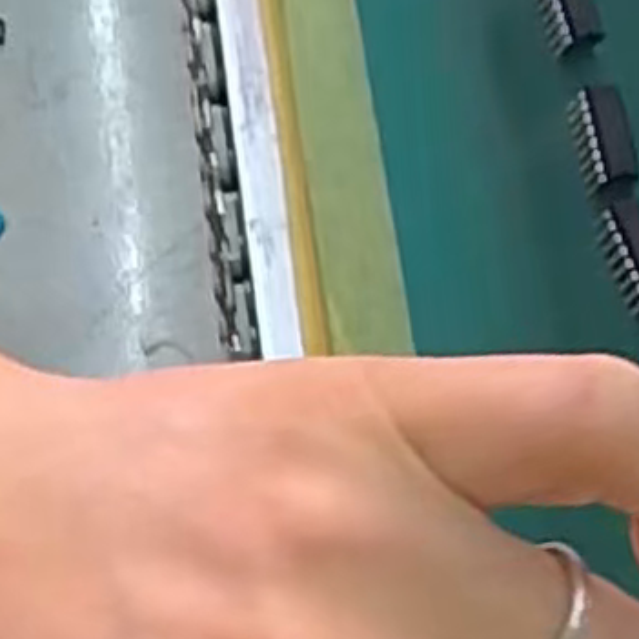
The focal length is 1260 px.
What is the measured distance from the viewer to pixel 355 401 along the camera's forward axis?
145 millimetres

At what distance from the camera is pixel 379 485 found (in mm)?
137

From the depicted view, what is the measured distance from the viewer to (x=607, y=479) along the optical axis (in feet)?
0.45

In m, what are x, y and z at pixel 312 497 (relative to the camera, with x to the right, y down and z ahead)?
(-0.001, 0.019, 0.135)

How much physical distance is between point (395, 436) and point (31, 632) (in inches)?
1.85

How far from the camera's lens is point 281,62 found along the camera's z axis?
9.43 inches

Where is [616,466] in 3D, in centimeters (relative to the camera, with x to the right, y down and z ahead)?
(3.2, 1.6, 13.7)

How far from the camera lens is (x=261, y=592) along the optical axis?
12.9cm

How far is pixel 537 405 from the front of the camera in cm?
13.7

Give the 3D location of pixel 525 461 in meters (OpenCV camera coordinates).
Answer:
(0.023, 0.016, 0.139)

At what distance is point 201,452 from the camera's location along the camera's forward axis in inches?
5.70

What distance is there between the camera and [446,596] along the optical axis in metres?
0.14

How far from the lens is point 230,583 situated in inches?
5.16
